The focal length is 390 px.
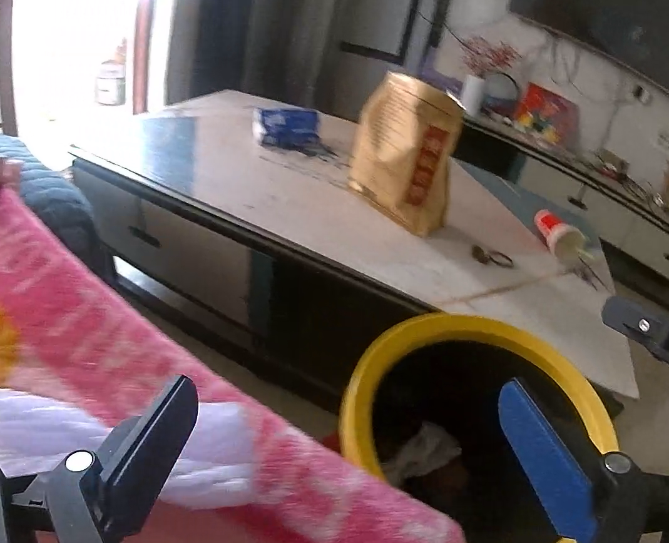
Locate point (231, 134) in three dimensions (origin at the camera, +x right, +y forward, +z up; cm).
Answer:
(-25.9, 90.0, 34.4)

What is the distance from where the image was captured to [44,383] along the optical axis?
18.3 centimetres

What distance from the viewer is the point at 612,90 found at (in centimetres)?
146.2

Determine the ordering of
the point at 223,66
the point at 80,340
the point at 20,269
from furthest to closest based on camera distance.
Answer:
the point at 223,66, the point at 20,269, the point at 80,340

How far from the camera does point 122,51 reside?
81.14 inches

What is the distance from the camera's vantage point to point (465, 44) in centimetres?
165.9

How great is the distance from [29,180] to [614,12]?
235.7 cm

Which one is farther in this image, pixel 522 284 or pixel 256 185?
pixel 256 185

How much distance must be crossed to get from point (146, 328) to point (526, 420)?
235mm

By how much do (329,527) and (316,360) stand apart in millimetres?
534

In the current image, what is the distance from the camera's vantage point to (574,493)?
0.197ft

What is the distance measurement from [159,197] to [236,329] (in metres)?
0.316

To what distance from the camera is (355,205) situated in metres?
0.712

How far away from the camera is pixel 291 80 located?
194.0 cm

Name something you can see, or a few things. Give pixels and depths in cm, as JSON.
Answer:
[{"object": "pink blanket", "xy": [114, 341], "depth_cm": 22.1}]

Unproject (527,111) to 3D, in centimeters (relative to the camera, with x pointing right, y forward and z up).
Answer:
(101.6, 173.5, 86.1)

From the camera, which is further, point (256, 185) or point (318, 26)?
point (318, 26)

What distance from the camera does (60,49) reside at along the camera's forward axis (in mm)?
1641
